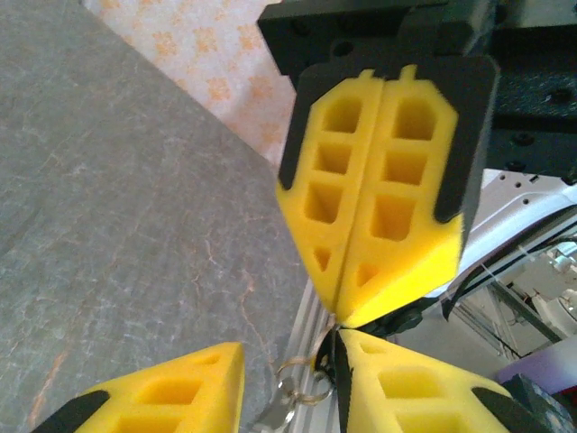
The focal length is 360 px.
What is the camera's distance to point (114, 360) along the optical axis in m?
0.308

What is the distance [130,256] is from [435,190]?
1.206 feet

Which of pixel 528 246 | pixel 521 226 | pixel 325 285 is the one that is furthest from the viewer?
pixel 528 246

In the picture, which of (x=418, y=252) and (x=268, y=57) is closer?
(x=418, y=252)

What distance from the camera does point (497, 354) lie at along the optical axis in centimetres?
81.0

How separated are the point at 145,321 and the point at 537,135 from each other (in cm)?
34.6

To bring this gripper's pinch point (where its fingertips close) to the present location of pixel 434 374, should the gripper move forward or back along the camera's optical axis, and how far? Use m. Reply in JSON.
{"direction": "back", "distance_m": 0.026}

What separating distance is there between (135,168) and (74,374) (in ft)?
0.918

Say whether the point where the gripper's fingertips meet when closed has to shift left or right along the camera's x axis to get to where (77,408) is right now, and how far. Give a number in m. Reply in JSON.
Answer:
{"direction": "left", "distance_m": 0.037}

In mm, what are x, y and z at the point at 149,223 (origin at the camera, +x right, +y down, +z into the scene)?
(-165, 7, 433)

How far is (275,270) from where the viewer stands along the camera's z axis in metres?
0.523

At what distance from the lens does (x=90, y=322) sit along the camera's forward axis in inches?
12.43

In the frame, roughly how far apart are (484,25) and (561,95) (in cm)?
3.8

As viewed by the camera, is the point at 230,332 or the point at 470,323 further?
the point at 470,323

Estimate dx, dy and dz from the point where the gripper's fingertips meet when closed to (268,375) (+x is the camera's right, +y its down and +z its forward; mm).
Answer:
(-19, 142, 301)

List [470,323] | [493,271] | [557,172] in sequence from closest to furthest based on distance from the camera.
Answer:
[557,172]
[493,271]
[470,323]

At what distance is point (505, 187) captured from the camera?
14.23 inches

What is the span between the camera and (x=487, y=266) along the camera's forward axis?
0.728 meters

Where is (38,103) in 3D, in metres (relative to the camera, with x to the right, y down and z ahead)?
(-0.315, -0.146, 0.450)

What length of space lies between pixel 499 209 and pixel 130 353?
1.274 feet

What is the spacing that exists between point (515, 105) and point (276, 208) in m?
0.532

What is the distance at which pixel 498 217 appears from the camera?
1.199 feet

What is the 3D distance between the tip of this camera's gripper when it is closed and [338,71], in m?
0.078

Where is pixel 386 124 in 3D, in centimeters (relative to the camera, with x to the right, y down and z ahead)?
(2.6, -2.4, 9.1)

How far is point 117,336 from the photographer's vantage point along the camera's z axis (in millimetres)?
322

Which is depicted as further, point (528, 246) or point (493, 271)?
point (493, 271)

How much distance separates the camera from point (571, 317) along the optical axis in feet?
3.732
